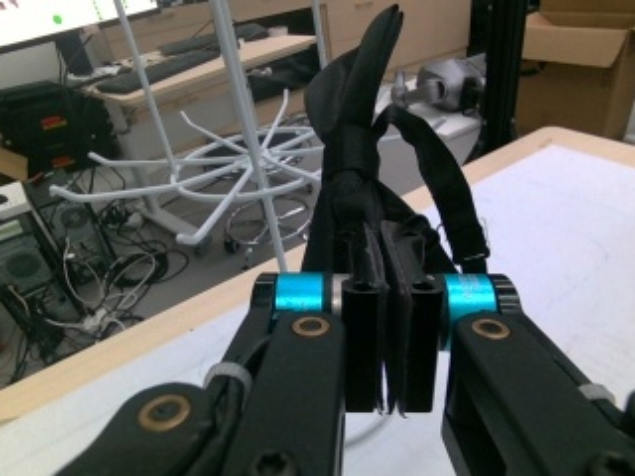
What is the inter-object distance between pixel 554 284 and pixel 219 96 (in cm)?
172.6

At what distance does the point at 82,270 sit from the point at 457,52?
3124 millimetres

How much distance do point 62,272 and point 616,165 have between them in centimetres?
151.3

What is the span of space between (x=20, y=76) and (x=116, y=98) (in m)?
1.703

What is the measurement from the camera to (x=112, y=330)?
138.3 centimetres

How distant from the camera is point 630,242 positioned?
1.474 feet

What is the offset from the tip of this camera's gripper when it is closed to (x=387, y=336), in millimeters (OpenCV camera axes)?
(1, 12, -28)

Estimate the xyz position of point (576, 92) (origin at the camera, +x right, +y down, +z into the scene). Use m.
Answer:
(1.134, -0.639, 1.836)

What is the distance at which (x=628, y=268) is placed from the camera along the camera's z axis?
16.50 inches

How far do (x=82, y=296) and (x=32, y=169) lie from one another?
1.239m

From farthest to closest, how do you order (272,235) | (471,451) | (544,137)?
(544,137), (272,235), (471,451)

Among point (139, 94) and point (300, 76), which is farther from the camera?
point (300, 76)

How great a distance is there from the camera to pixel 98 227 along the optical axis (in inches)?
61.46

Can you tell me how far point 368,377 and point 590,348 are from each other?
0.352 meters

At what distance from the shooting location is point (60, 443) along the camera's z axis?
349 millimetres

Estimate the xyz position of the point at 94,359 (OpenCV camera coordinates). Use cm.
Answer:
(-22.6, 12.4, 44.3)

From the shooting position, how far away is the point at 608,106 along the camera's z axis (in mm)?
1776

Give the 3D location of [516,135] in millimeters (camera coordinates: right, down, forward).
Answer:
(726, -372, 1538)

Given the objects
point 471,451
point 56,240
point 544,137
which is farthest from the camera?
point 56,240

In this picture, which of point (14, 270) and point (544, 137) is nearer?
point (544, 137)

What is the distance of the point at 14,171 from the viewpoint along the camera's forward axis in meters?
2.106

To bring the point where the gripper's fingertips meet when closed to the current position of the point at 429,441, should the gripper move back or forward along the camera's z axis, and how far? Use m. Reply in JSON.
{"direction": "forward", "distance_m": 0.193}

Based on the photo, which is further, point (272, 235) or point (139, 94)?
point (139, 94)

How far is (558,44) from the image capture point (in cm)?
176.7

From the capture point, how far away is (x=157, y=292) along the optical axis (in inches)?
59.83

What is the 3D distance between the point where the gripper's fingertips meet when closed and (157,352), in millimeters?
360

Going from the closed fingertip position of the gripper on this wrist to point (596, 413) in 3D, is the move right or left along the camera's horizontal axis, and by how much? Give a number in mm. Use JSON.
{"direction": "right", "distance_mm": 21}
